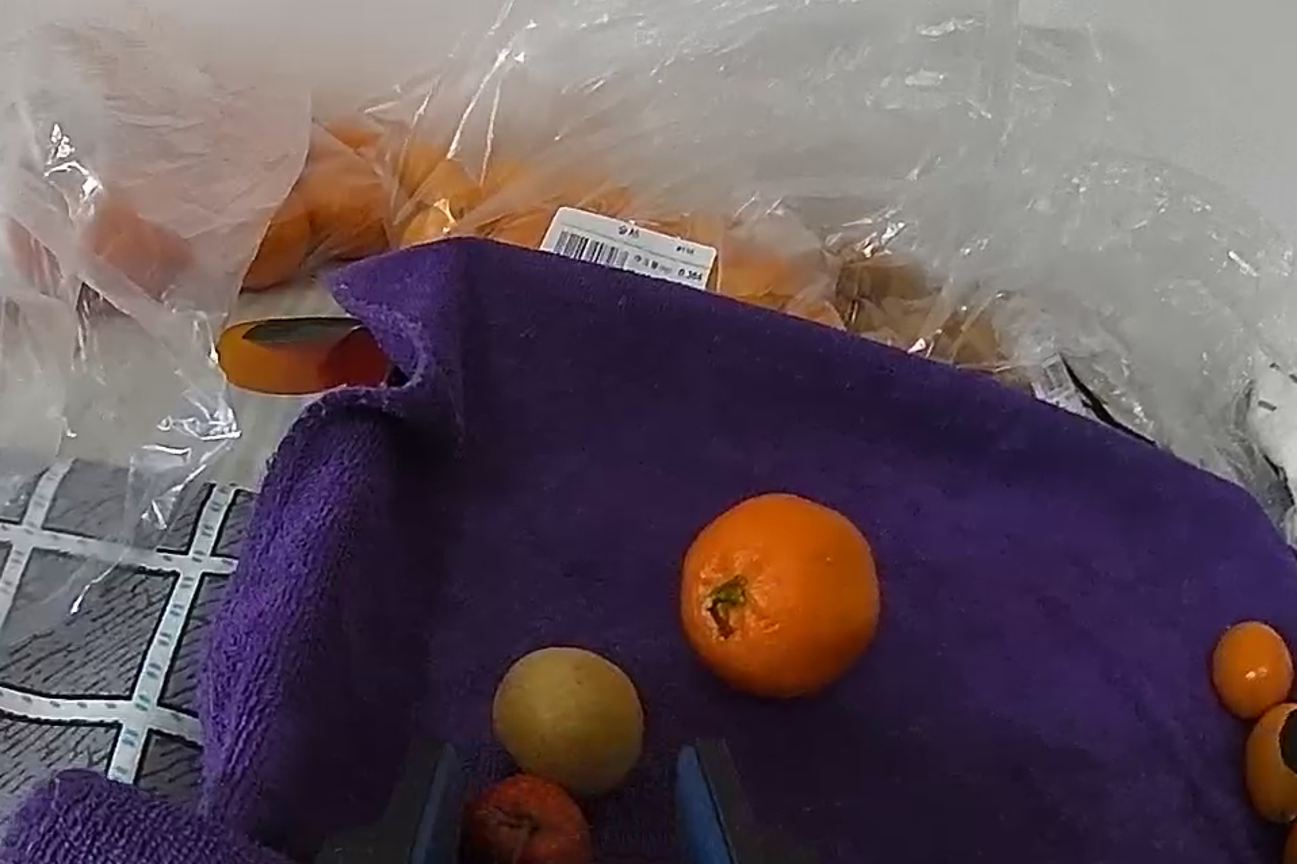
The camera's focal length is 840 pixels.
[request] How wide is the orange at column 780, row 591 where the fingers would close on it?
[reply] 4.1 cm
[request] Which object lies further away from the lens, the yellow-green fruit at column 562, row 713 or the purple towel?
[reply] the purple towel
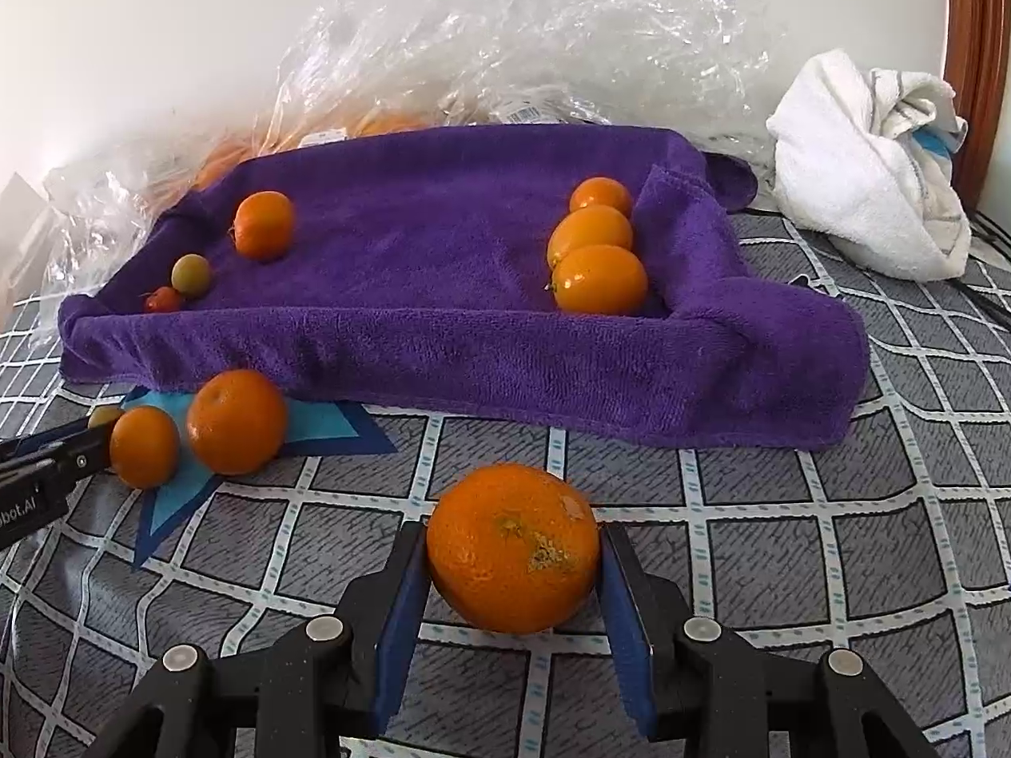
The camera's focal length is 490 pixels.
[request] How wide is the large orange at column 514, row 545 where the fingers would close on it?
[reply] 3.8 cm
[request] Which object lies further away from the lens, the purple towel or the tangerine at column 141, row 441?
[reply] the purple towel
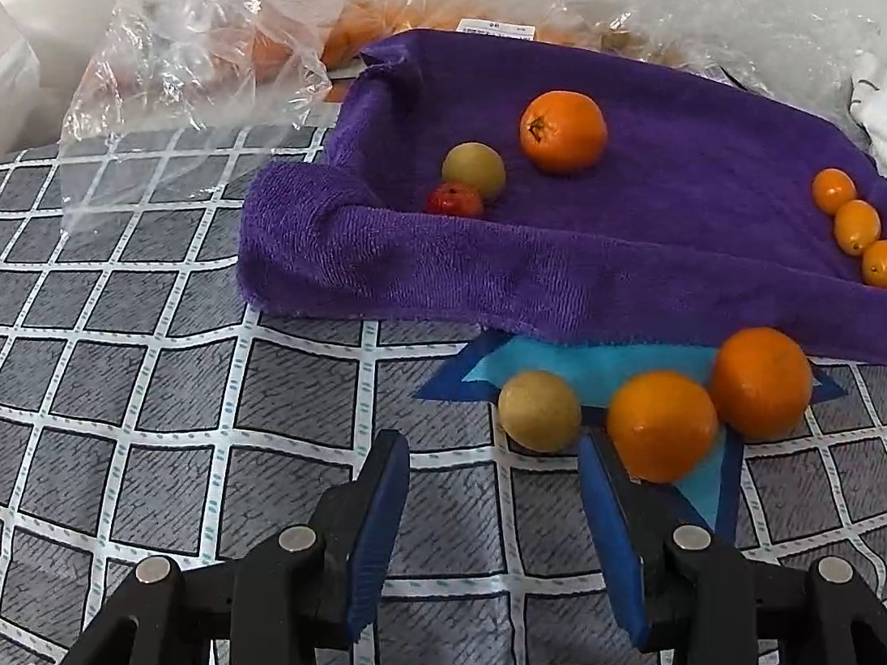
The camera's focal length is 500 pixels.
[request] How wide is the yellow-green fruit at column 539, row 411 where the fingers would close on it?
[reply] 2.4 cm
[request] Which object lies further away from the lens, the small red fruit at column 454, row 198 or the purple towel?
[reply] the purple towel
